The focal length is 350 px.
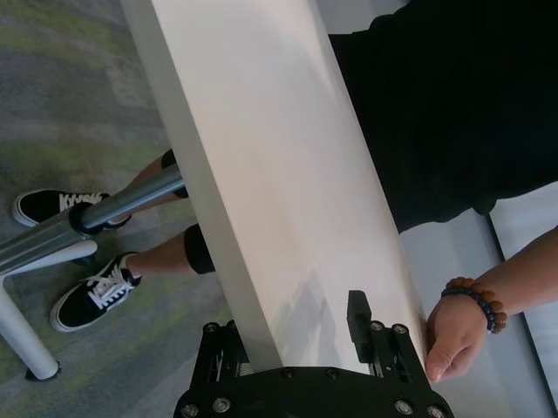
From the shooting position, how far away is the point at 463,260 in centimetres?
124.0

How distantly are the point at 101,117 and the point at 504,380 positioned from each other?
5.599 ft

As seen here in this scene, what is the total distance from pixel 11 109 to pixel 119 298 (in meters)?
0.567

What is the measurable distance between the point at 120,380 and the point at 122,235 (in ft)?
1.353

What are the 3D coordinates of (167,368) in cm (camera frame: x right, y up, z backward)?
(-34.5, -49.0, -106.0)

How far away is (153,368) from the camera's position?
1.017 meters

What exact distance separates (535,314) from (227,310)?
43.85 inches

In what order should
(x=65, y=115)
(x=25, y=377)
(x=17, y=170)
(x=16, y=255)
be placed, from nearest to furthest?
(x=16, y=255) < (x=25, y=377) < (x=17, y=170) < (x=65, y=115)

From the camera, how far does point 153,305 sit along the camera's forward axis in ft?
3.581

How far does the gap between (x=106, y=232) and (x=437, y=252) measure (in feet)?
3.721

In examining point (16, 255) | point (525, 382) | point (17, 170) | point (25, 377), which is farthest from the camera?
point (525, 382)

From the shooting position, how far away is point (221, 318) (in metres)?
1.346

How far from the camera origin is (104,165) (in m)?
1.087

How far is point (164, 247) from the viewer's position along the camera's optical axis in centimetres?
88.2

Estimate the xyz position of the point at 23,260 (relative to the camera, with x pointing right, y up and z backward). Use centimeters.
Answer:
(-37.3, -7.3, -49.8)

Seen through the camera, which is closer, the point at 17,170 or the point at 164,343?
the point at 17,170

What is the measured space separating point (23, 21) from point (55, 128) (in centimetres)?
33.1

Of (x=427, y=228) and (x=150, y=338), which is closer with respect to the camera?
(x=150, y=338)

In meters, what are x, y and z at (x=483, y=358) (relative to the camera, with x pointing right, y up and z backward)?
(0.765, -0.552, -1.274)

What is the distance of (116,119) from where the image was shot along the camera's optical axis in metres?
1.186

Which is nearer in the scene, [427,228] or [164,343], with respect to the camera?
[164,343]

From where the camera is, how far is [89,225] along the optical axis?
0.437 m

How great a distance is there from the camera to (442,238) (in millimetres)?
1257
